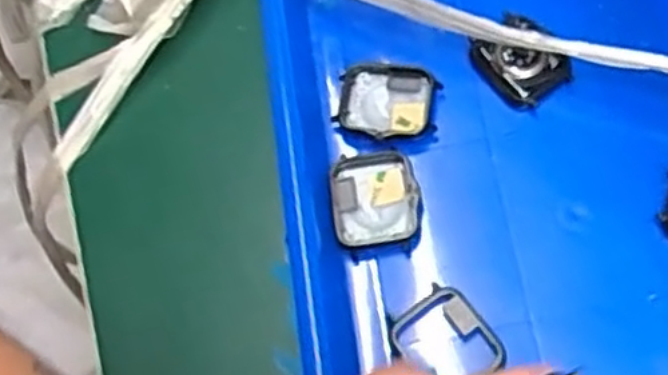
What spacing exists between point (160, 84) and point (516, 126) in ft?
0.590

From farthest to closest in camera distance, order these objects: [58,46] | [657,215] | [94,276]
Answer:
[58,46] > [94,276] > [657,215]

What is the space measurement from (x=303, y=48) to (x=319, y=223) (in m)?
0.093

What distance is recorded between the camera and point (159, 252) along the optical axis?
41.5 cm

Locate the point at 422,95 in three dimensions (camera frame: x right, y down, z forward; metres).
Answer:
(0.043, -0.044, 0.406)

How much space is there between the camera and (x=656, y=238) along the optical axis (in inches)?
14.43

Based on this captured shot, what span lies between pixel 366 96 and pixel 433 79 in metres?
0.033

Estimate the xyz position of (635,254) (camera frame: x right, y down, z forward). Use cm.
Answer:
(13.2, 3.0, 36.6)

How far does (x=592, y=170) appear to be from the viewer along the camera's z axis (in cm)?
38.5

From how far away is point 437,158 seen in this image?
40.1cm

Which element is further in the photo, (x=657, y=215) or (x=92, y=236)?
(x=92, y=236)

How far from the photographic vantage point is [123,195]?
0.425m

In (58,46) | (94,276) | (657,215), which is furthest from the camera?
(58,46)

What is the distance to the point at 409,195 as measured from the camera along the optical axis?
1.269ft

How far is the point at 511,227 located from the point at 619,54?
0.092m

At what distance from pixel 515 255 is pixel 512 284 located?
1.3cm

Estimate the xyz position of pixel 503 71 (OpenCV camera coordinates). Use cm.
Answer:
(8.1, -5.5, 40.1)

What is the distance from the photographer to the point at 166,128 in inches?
17.35

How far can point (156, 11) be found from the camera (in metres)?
0.425

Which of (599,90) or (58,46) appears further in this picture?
(58,46)

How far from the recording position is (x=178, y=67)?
449 mm

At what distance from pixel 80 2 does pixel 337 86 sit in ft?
0.467
